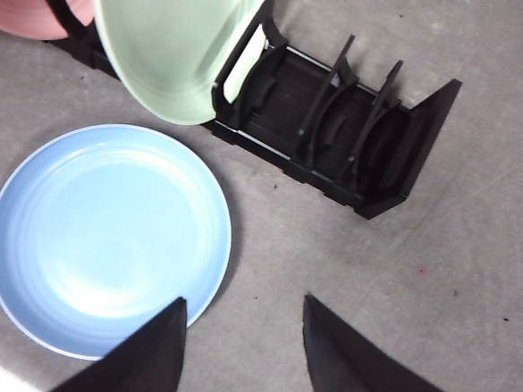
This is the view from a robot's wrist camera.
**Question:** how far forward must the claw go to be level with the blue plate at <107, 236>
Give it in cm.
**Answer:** 22.6 centimetres.

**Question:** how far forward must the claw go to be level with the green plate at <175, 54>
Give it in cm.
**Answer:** 26.5 centimetres.

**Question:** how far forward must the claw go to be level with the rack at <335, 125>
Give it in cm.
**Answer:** 29.1 centimetres.

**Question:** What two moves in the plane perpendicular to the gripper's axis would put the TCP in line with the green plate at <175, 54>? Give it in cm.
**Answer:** Left: 5.8 centimetres, then up: 7.4 centimetres.

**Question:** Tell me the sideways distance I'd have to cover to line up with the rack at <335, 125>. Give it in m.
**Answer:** Right: 0.089 metres.

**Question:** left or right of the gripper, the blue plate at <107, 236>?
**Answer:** Left.

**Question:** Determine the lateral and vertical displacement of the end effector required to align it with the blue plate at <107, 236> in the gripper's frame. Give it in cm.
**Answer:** Left: 12.3 centimetres, then down: 7.8 centimetres.

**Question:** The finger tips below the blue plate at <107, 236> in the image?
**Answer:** Yes.

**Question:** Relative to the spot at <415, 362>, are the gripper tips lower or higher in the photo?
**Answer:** Higher.

